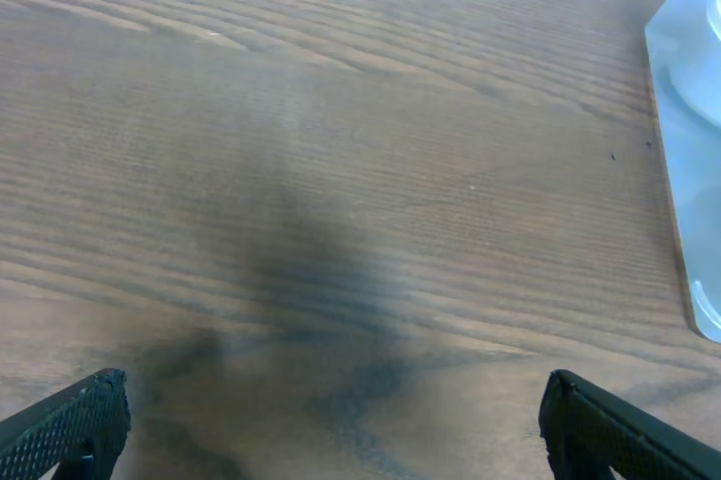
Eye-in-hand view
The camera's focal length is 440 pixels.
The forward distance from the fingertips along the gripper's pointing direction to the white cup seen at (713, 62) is 10.0 inches.
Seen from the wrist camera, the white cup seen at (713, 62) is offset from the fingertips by 10.5 inches to the right.
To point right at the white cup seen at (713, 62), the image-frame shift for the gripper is up.
